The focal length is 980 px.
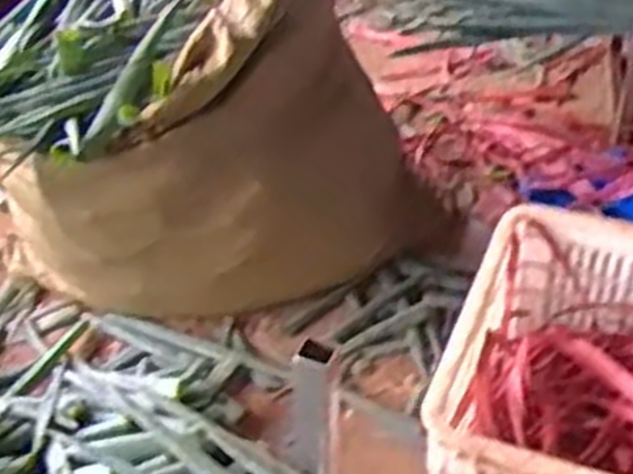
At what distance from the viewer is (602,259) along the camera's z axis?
1083mm

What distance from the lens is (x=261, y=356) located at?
4.389 ft

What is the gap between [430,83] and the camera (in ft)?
6.05

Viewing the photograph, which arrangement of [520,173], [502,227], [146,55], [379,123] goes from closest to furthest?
[502,227], [146,55], [379,123], [520,173]

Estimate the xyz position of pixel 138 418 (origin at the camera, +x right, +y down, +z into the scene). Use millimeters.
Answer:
(-204, 207, 1128)

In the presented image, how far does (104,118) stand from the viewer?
1096 mm

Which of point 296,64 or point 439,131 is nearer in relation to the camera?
point 296,64

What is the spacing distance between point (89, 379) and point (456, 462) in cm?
60.8

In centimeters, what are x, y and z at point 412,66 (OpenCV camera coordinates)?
(18.1, -32.5, 186.0)

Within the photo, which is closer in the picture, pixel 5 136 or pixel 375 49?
pixel 5 136

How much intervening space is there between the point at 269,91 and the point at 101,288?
0.36 meters

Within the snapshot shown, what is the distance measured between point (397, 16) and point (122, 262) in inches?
40.79

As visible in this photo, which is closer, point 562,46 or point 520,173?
point 520,173

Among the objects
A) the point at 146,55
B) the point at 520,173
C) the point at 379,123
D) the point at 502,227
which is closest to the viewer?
the point at 502,227

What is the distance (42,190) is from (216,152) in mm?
213

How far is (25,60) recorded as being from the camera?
1.16 meters

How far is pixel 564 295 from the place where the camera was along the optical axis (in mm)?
1104

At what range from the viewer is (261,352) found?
53.25 inches

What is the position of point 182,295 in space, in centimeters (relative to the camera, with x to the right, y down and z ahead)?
(-18.1, 7.9, 132.8)

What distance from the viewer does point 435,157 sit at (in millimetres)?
1670

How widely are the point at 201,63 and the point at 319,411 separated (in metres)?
0.58

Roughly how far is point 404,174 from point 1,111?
0.56 m

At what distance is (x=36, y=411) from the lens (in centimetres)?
114.7
